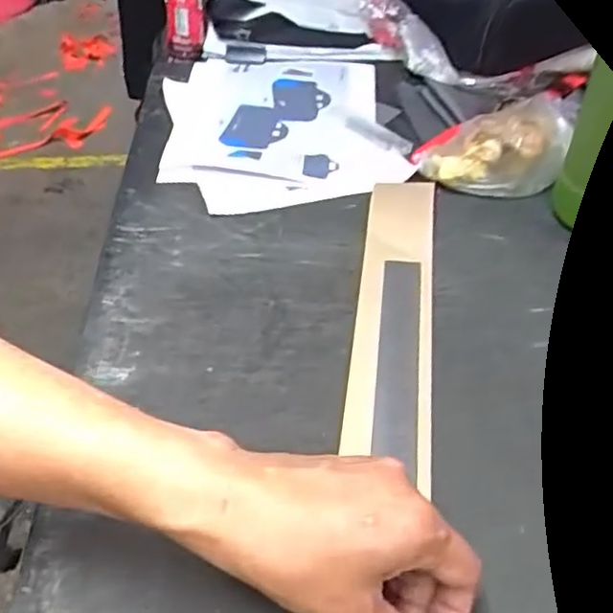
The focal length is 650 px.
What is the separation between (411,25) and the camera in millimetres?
815

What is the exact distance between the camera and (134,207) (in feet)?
1.96

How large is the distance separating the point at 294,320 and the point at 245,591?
212 mm

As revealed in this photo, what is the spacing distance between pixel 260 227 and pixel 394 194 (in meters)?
0.14

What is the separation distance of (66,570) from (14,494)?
0.325ft

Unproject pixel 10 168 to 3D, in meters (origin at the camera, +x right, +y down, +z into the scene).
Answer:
(-1.110, -0.518, 2.427)

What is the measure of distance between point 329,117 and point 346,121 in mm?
20

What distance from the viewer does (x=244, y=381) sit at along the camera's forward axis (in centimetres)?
45.6

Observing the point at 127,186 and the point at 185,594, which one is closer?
the point at 185,594

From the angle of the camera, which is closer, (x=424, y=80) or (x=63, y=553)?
(x=63, y=553)

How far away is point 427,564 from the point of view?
11.36 inches

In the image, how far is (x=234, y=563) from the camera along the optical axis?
0.27 metres

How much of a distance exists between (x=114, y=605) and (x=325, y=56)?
741 mm

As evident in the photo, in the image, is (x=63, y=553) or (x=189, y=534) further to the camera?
(x=63, y=553)

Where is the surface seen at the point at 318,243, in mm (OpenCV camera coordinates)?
(11, -56, 576)

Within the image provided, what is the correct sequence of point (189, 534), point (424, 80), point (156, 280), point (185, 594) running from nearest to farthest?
point (189, 534)
point (185, 594)
point (156, 280)
point (424, 80)

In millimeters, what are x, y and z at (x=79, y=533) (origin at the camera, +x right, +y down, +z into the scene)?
(-130, 130, 371)

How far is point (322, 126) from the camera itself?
0.73m

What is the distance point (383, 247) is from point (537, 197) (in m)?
0.18

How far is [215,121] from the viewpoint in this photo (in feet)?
2.38

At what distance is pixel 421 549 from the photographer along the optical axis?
28.3cm

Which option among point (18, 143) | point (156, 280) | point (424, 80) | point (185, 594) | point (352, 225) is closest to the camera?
point (185, 594)

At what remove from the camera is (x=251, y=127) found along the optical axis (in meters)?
0.71
